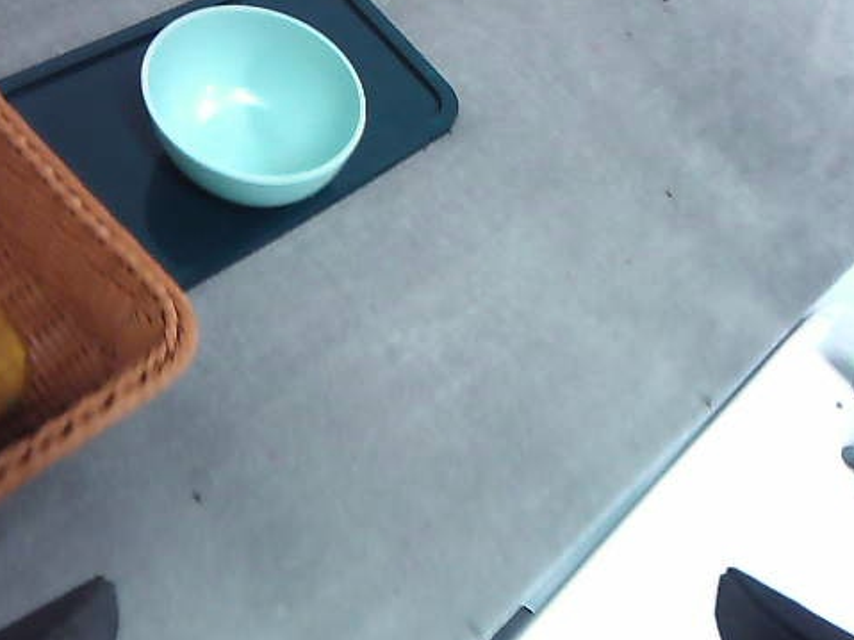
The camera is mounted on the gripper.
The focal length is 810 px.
fingertip-to-mint-green bowl near (254, 97) displacement: Left by 10.3 centimetres, then up by 7.1 centimetres, then forward by 42.6 centimetres
lateral move to align with the brown wicker basket near (11, 225): Left by 20.8 centimetres
the brown wicker basket near (11, 225) approach depth from the gripper tips: 31.3 centimetres
